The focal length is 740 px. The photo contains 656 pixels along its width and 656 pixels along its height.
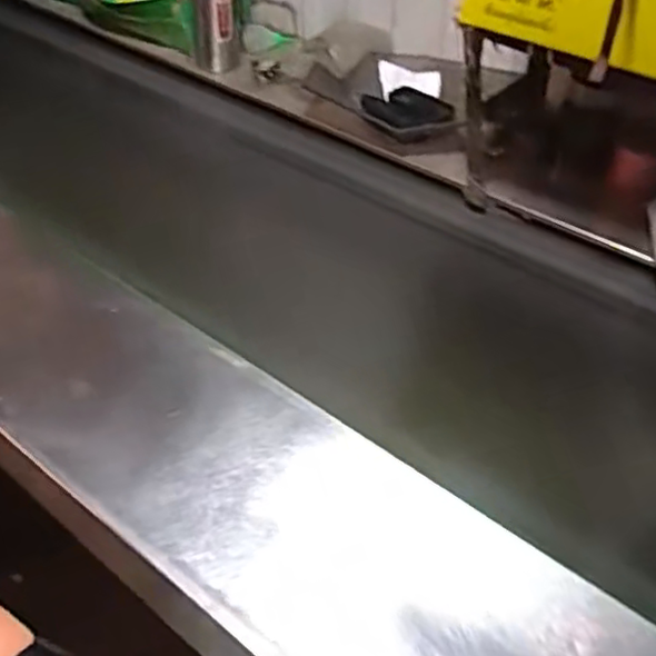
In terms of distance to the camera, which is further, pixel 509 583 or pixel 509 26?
pixel 509 26

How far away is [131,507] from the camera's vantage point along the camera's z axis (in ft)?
2.16

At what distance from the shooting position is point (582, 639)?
1.970 ft

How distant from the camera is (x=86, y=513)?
0.67 m

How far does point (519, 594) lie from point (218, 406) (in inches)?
12.80

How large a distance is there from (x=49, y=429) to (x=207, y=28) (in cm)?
81.2

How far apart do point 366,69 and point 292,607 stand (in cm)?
90.8

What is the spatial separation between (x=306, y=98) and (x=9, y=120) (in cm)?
56.2

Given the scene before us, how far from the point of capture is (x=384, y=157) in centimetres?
114.1

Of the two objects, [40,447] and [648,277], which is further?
[648,277]

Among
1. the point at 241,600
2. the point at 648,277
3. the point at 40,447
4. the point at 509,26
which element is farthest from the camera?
the point at 648,277

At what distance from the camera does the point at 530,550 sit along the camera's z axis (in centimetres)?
64.3

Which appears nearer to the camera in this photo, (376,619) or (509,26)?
(376,619)

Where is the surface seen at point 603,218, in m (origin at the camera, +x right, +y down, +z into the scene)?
(0.383, -0.154, 1.052)

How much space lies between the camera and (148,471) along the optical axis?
0.68m

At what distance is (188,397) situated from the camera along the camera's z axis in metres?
0.75

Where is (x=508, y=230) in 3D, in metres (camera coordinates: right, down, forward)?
(0.248, -0.135, 1.033)

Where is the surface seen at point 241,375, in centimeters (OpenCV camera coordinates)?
(-9.2, 4.9, 76.8)

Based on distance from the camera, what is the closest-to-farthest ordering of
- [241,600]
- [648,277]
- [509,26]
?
1. [241,600]
2. [509,26]
3. [648,277]

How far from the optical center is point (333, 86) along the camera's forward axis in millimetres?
1224

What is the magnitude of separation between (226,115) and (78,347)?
592mm

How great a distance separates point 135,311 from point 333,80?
1.984 feet

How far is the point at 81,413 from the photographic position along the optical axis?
0.73 m
